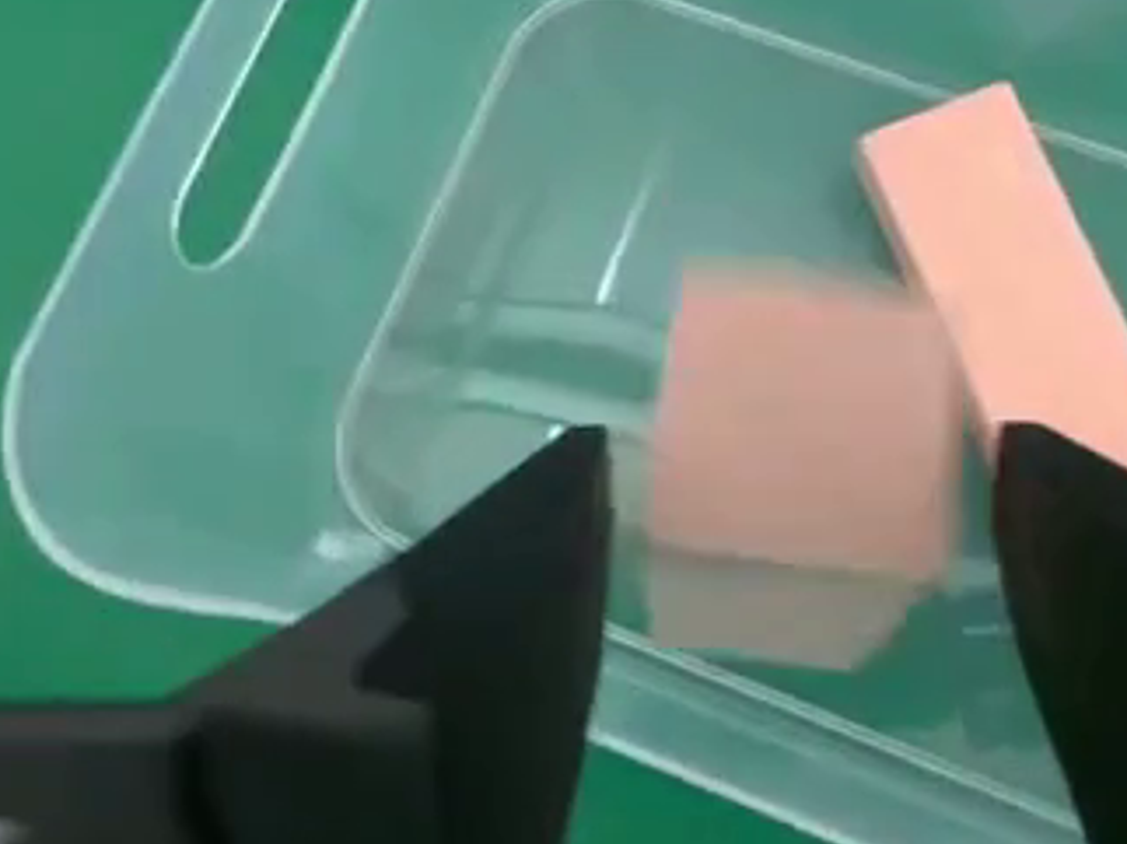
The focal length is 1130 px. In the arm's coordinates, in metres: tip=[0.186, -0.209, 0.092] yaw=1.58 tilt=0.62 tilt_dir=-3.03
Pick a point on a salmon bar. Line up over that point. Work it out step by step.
Salmon bar: pixel (1034, 323)
Spot straight below the gripper: (781, 517)
Error right in the picture ≈ 0.043 m
Error up in the picture ≈ 0.032 m
Picture right, in the arm's axes = (cos(yaw), sin(yaw)) = (cos(1.58), sin(1.58)) = (-0.009, 1.000)
Picture up, in the arm's axes = (-sin(yaw), cos(yaw)) = (-1.000, -0.009)
Move = error right × picture right + error up × picture up = 0.043 × (-0.009, 1.000) + 0.032 × (-1.000, -0.009) = (-0.032, 0.043) m
Goal = tip + move = (0.186, -0.209) + (-0.032, 0.043) = (0.154, -0.166) m
Length of the move = √((-0.032)² + 0.043²) = 0.054 m
Lined up already (within 0.02 m)? 0.054 ≥ 0.02, so no
